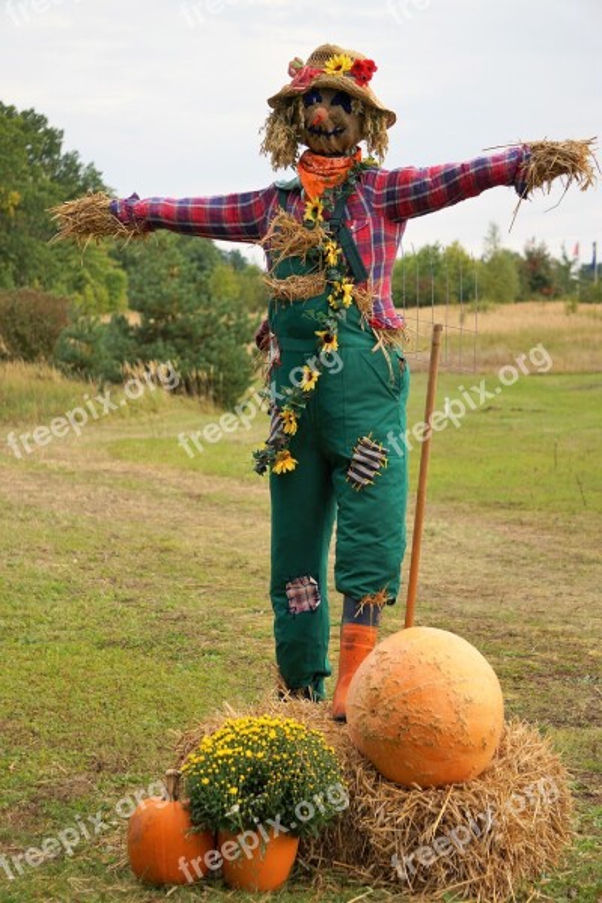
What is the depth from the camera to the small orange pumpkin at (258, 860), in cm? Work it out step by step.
Edge pixels: (218, 847), (298, 847)
Physical size parallel to the image plane: about 21.4 cm
Apparent size = 298 - 218 = 80 px
Focal length: about 2150 px
Depth = focal length * physical size / apparent size = 2150 * 21.4 / 80 = 575.1 cm
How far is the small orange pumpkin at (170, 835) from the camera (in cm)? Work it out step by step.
Edge pixels: (169, 770), (169, 886)
Physical size parallel to the image plane: about 31.5 cm
Apparent size = 886 - 770 = 116 px
Depth = focal length * physical size / apparent size = 2150 * 31.5 / 116 = 583.8 cm
